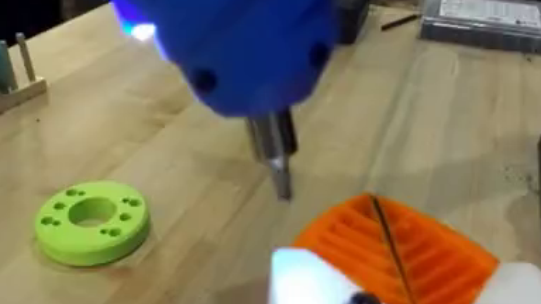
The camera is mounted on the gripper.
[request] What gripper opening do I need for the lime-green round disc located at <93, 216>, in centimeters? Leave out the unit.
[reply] 8.6
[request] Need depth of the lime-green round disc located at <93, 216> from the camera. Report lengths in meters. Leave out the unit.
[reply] 0.433
